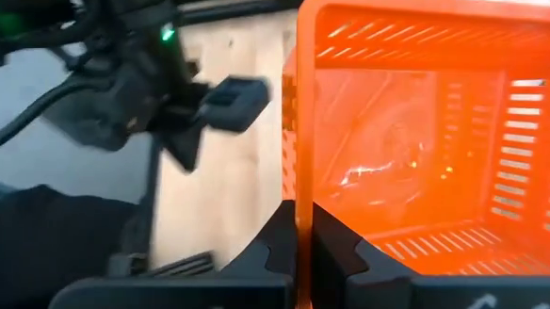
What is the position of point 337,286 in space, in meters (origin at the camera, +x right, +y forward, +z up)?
(0.014, 0.067, -0.029)

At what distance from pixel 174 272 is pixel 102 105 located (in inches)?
9.71

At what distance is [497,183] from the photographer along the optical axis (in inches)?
9.08

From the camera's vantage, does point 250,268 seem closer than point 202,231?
Yes

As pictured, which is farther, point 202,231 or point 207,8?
point 207,8

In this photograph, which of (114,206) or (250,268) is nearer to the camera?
(250,268)

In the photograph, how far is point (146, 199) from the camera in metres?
0.447

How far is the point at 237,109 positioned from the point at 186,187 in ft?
0.889

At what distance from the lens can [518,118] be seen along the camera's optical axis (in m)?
0.217

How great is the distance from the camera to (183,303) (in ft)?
0.114

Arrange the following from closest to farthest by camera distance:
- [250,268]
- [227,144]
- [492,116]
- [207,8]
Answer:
[250,268]
[492,116]
[227,144]
[207,8]

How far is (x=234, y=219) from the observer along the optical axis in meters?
0.417

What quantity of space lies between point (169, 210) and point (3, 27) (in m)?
0.310

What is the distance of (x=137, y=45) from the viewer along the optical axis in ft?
0.678

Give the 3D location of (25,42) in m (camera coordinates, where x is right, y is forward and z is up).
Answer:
(-0.148, 0.180, 0.066)

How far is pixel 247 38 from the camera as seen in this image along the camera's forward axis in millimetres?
534

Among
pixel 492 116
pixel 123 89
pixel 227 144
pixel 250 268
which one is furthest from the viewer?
pixel 227 144

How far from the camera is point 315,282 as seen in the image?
8.5cm

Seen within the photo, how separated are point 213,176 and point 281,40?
0.851 ft

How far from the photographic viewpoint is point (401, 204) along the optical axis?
21.6 centimetres

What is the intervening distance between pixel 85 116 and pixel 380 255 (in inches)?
7.99

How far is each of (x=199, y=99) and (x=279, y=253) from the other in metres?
0.198

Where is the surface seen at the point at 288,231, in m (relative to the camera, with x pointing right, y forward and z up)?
(0.004, 0.079, -0.020)
